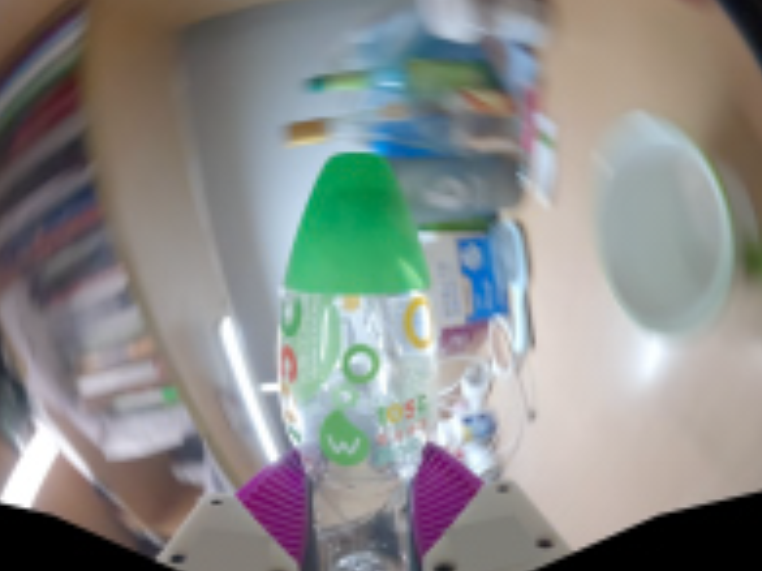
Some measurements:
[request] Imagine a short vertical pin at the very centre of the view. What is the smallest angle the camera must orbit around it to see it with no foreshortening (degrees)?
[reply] 6
